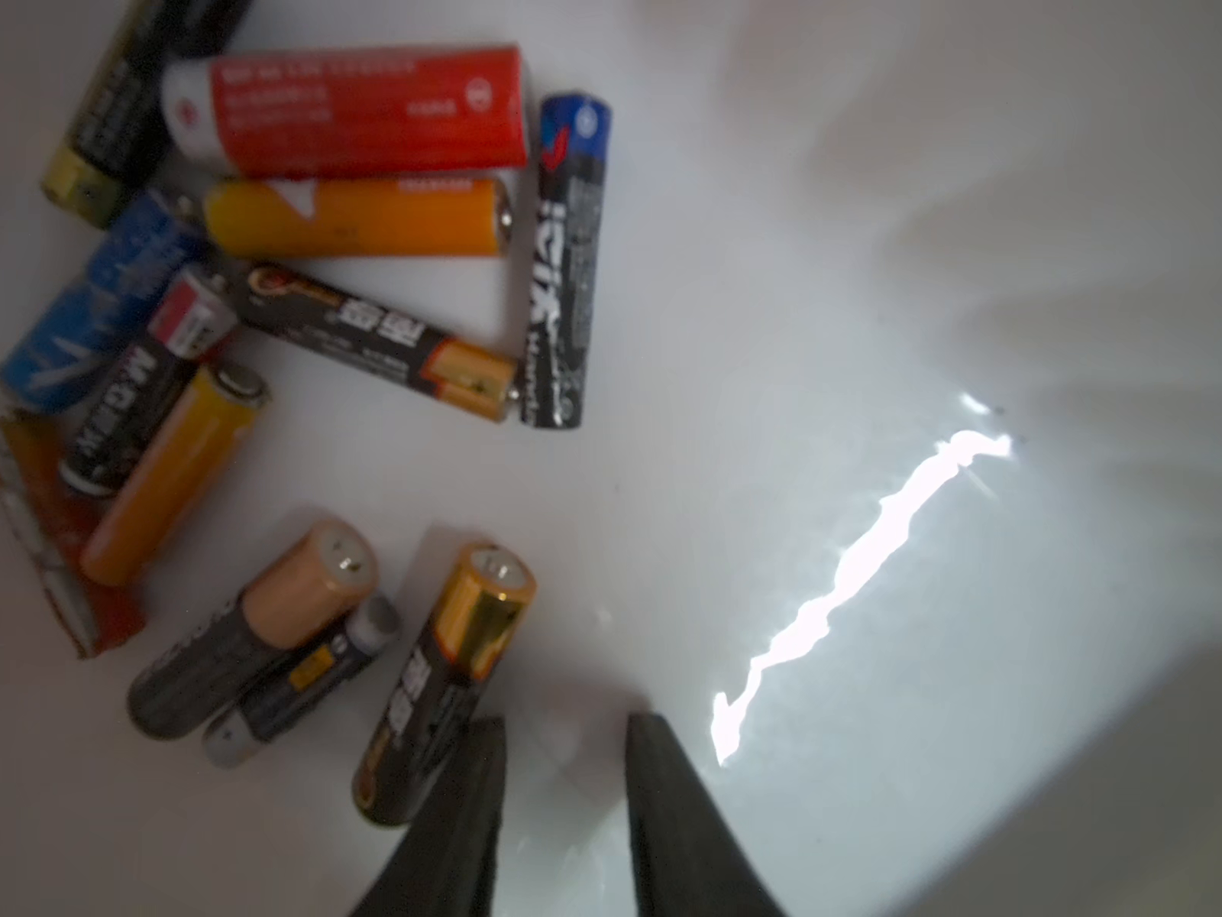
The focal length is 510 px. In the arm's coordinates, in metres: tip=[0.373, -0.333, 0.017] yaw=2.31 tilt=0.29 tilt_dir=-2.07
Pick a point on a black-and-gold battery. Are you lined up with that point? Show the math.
Black-and-gold battery: at (441, 682)
Where the gripper would land: (563, 720)
Error right in the picture: about -0.019 m
Error up in the picture: about 0.018 m
Picture right, in the arm's axes = (cos(yaw), sin(yaw)) = (cos(2.31), sin(2.31)) = (-0.674, 0.739)
Picture up, in the arm's axes = (-sin(yaw), cos(yaw)) = (-0.739, -0.674)
Move = error right * picture right + error up * picture up = -0.019 * (-0.674, 0.739) + 0.018 * (-0.739, -0.674) = (0.000, -0.026) m
Goal = tip + move = (0.373, -0.333) + (0.000, -0.026) = (0.373, -0.359) m
Distance to move = sqrt(0.000^2 + (-0.026)^2) = 0.026 m
Lined up (within 0.02 m)? 0.026 >= 0.02, so no
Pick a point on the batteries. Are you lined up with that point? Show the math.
Batteries: at (368, 217)
Where the gripper would land: (563, 720)
Error right in the picture: about -0.027 m
Error up in the picture: about 0.086 m
Picture right, in the arm's axes = (cos(yaw), sin(yaw)) = (cos(2.31), sin(2.31)) = (-0.674, 0.739)
Picture up, in the arm's axes = (-sin(yaw), cos(yaw)) = (-0.739, -0.674)
Move = error right * picture right + error up * picture up = -0.027 * (-0.674, 0.739) + 0.086 * (-0.739, -0.674) = (-0.045, -0.078) m
Goal = tip + move = (0.373, -0.333) + (-0.045, -0.078) = (0.328, -0.411) m
Distance to move = sqrt((-0.045)^2 + (-0.078)^2) = 0.090 m
Lined up (within 0.02 m)? 0.090 >= 0.02, so no
